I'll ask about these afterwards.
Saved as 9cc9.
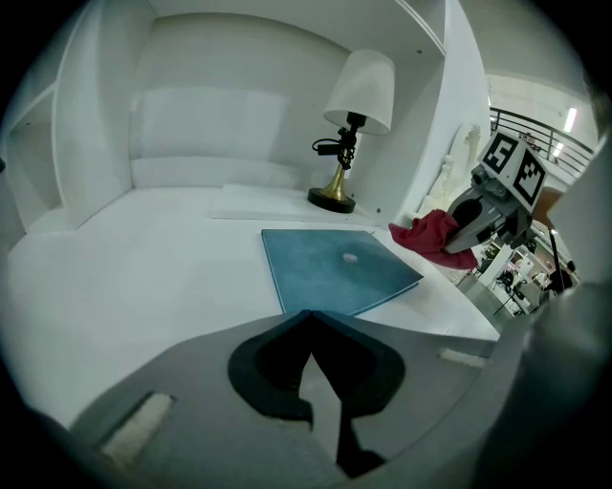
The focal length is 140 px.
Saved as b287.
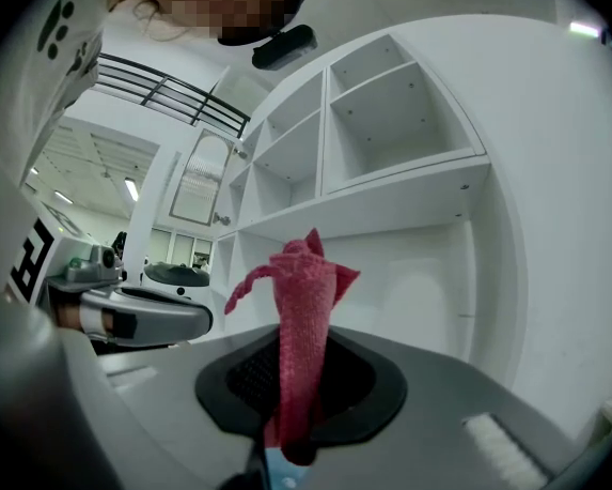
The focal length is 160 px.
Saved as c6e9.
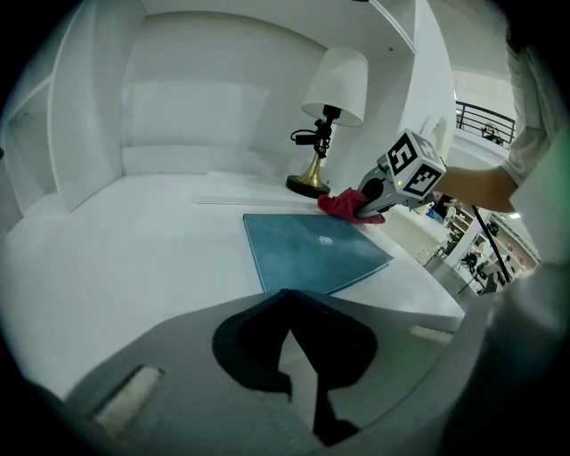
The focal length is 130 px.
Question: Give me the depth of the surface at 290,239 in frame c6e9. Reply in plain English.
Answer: The depth is 17.4 cm.

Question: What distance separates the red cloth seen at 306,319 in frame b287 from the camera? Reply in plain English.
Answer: Around 7.8 cm.

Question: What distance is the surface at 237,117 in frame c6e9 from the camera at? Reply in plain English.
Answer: Approximately 30.6 cm.

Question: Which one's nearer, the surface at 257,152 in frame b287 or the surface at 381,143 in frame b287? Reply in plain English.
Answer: That would be the surface at 381,143 in frame b287.

